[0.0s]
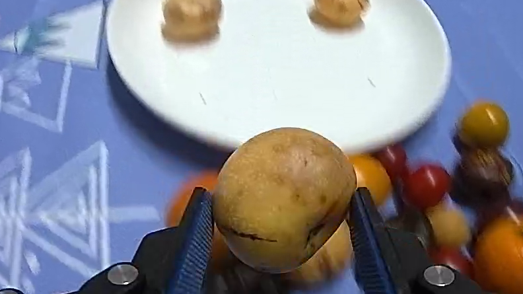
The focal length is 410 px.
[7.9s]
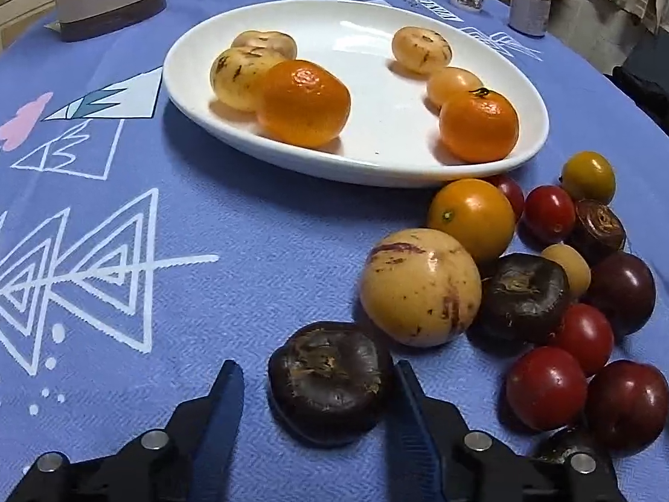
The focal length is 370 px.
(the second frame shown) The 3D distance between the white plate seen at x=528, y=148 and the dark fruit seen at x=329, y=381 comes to 158 millimeters.
